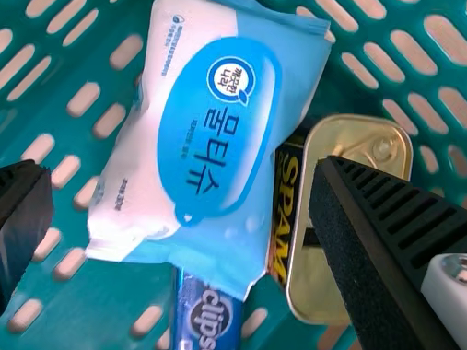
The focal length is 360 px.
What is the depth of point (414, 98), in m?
0.17
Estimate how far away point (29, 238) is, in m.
0.10
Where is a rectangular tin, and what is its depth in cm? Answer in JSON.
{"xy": [311, 281], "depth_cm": 17.0}
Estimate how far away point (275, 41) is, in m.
0.15
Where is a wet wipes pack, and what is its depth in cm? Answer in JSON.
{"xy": [206, 125], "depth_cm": 14.9}
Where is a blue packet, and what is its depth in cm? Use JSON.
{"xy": [206, 322], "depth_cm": 18.7}
